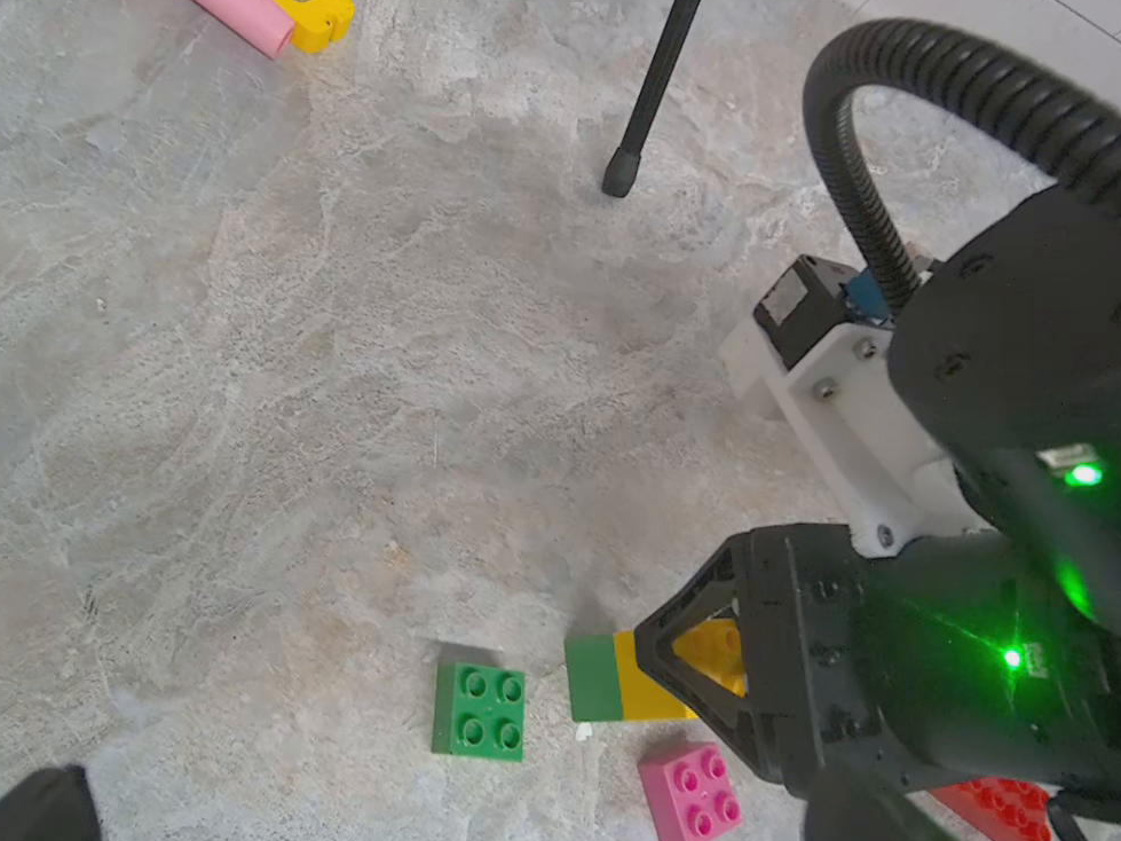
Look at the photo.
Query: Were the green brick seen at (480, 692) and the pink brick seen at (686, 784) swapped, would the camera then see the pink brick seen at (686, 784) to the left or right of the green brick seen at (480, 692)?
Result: left
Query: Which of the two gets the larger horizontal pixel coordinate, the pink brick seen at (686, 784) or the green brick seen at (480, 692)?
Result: the pink brick
